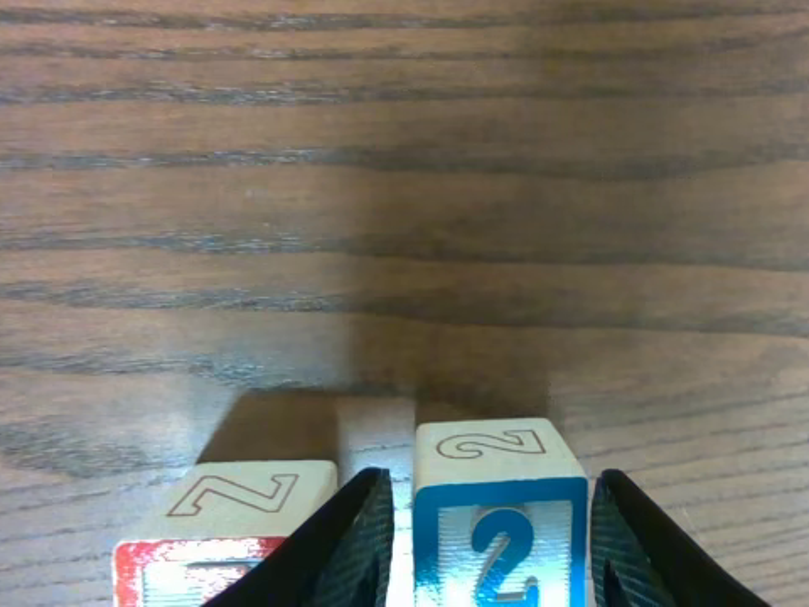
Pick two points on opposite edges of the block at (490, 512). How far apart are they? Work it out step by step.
True size ≈ 2.8 cm
Edges: (413, 512), (585, 512)
Apparent size = 585 − 413 = 172 px
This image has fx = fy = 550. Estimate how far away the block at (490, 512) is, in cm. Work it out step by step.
Distance = focal length × true size ÷ apparent size = 550 × 2.8 ÷ 172 = 9.0 cm
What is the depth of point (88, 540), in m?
0.11
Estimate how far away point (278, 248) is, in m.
0.11
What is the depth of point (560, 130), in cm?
11.4
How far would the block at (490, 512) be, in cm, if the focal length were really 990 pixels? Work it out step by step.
Distance = focal length × true size ÷ apparent size = 990 × 2.8 ÷ 172 = 16.1 cm
